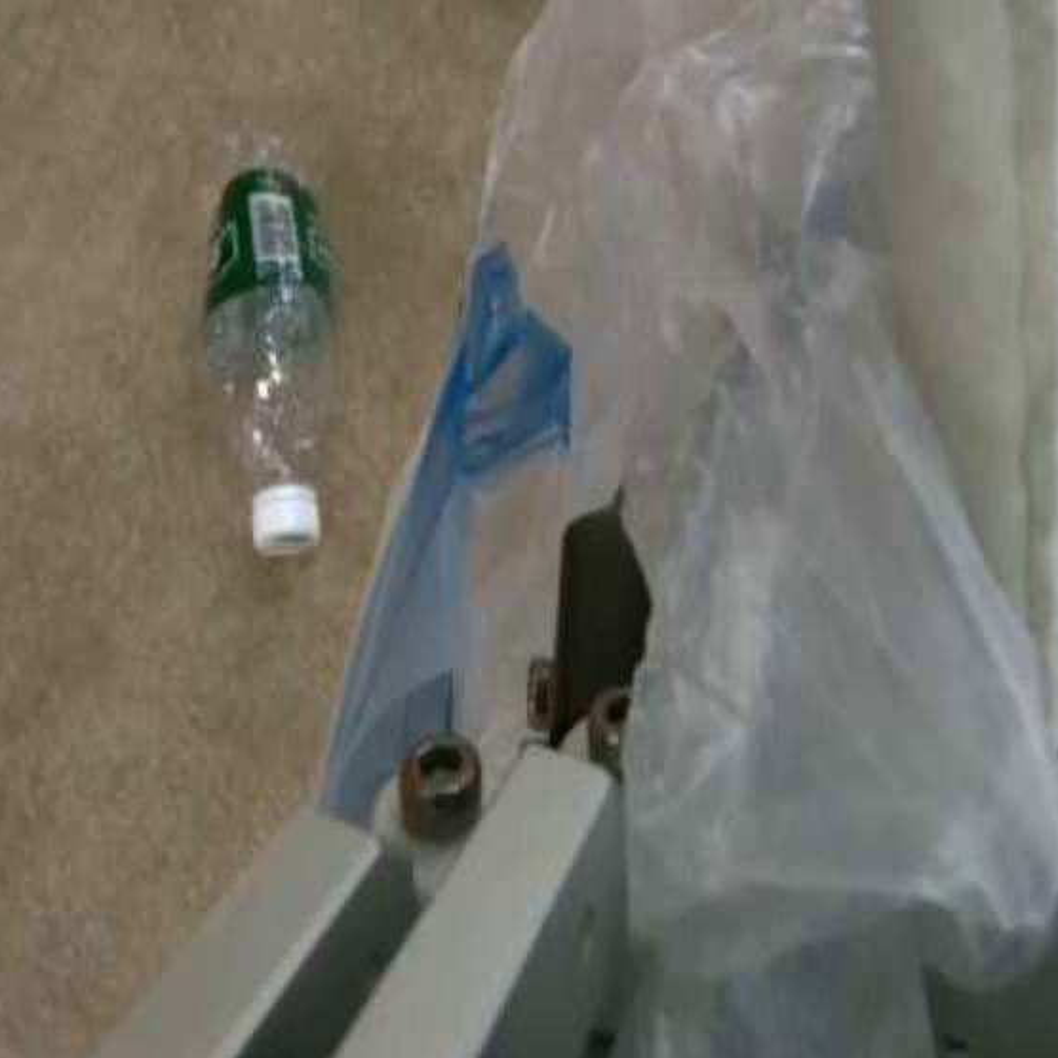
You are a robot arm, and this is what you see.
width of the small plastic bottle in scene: 5.2 cm
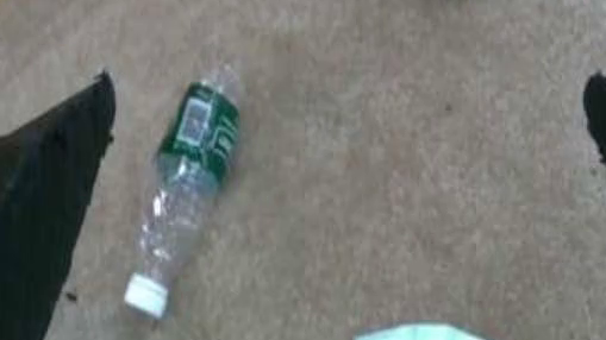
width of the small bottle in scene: 4.4 cm
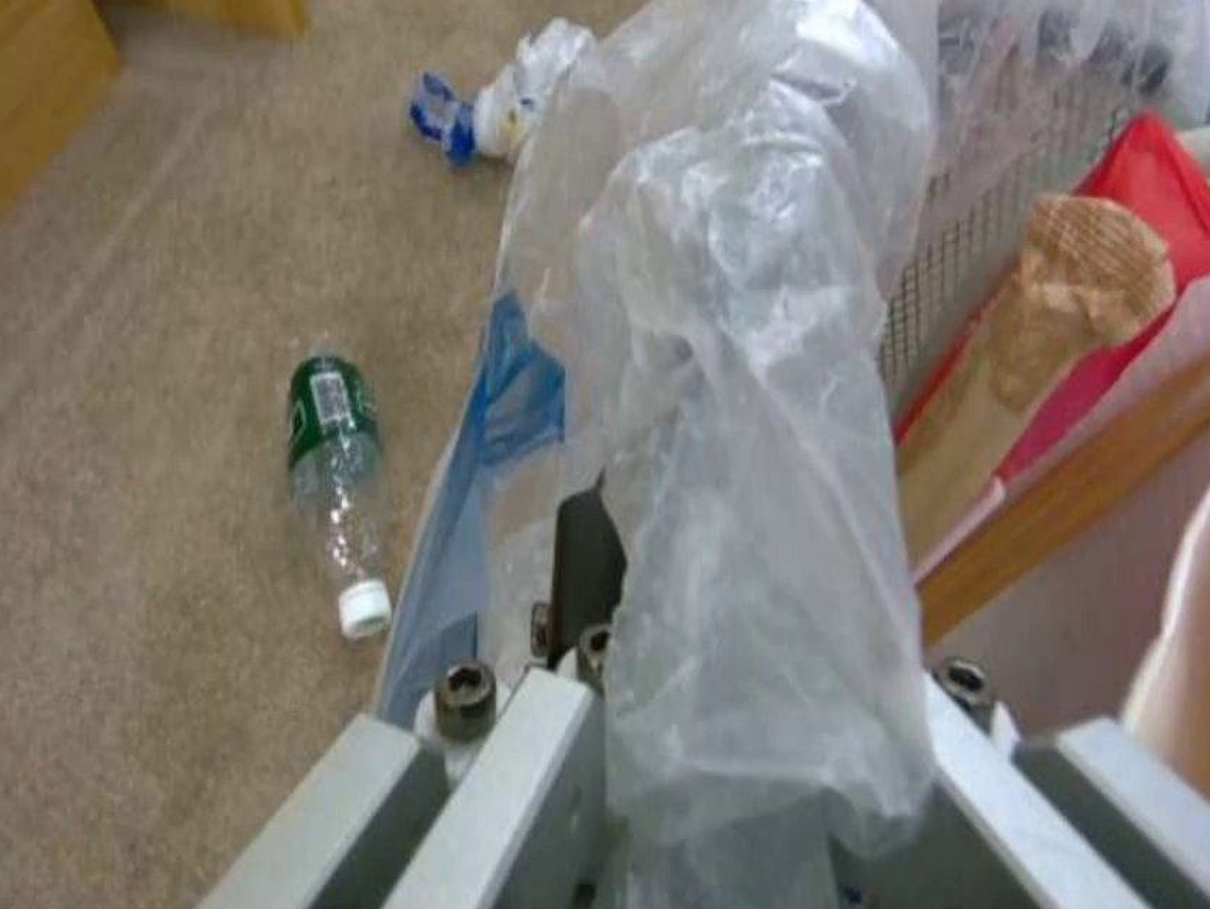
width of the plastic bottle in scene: 5.5 cm
